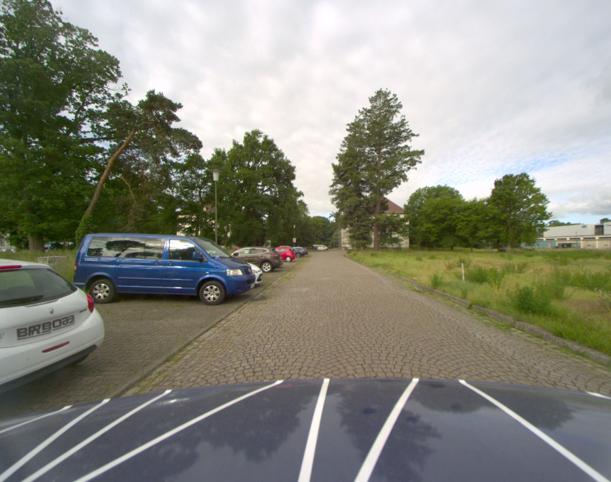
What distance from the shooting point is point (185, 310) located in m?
7.45

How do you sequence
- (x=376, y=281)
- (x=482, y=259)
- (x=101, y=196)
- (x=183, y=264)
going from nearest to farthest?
(x=183, y=264) < (x=376, y=281) < (x=482, y=259) < (x=101, y=196)

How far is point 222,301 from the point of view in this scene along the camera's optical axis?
289 inches

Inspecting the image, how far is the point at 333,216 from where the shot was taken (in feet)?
174

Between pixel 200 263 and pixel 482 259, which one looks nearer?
pixel 200 263

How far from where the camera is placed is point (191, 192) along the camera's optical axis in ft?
163

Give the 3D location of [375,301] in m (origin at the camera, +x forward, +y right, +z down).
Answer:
(7.71, 2.16, 1.82)

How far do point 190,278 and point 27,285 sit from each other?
4.13m

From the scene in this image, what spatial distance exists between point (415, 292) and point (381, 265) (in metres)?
9.18

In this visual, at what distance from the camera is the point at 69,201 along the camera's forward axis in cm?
3211

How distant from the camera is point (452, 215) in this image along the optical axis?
46.4 meters

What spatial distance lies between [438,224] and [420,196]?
69.4 feet

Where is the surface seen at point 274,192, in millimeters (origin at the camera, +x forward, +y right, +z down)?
(65617, -6995, -11785)

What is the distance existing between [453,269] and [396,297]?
8.82 m

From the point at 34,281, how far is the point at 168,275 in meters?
4.08

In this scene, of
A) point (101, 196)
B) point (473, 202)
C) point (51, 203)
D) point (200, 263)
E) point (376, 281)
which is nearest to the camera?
point (200, 263)

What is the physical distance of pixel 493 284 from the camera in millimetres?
7789

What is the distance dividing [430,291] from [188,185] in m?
44.2

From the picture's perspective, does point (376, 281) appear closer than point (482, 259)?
Yes

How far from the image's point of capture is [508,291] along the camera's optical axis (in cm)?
739

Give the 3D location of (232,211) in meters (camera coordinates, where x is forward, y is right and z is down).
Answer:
(47.02, -12.24, -5.02)

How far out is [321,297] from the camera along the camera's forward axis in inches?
335
